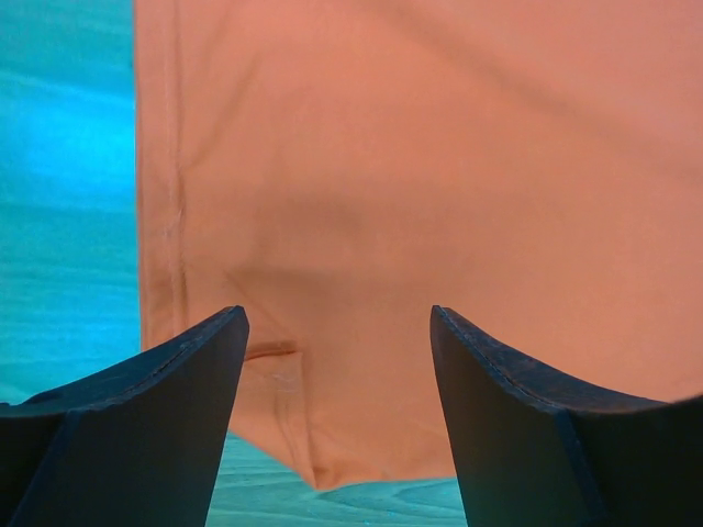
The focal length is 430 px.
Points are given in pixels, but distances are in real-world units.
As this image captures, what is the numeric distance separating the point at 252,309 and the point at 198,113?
0.095 metres

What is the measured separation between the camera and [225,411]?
0.409 feet

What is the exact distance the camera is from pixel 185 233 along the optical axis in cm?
20.1

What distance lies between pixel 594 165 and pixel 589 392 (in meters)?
0.200

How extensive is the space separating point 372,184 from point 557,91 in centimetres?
11.1

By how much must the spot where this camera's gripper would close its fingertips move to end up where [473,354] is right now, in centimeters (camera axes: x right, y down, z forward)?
(3.3, 0.3, -5.1)

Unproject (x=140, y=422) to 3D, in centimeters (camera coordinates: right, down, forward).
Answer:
(-3.8, 2.7, 7.6)

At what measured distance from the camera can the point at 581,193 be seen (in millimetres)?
237

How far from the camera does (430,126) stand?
0.704ft

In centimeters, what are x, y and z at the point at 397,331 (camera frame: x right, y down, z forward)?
(2.3, 3.3, 23.0)

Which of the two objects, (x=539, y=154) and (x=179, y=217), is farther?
(x=539, y=154)

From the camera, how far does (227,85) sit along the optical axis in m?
0.194

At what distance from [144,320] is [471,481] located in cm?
16.7

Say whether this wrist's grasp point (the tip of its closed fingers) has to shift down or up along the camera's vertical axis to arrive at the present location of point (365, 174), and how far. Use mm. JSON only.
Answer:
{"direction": "up", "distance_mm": 64}

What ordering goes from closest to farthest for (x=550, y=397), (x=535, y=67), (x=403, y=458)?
(x=550, y=397)
(x=535, y=67)
(x=403, y=458)

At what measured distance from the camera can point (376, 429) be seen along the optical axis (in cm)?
23.8

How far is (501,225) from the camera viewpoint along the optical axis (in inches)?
9.10

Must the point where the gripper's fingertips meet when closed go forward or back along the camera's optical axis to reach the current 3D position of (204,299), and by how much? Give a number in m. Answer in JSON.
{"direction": "forward", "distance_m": 0.059}

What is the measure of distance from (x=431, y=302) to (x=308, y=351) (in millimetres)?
70

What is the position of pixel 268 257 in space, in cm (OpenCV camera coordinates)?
(-4.2, -0.6, 21.1)

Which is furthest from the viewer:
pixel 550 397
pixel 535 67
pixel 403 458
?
pixel 403 458

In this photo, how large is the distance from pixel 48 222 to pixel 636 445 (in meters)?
0.224

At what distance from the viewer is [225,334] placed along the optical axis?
4.93 inches

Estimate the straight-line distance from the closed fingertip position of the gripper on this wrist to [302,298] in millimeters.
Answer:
71

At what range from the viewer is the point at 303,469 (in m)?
0.234

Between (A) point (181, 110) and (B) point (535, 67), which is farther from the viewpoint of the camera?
(B) point (535, 67)
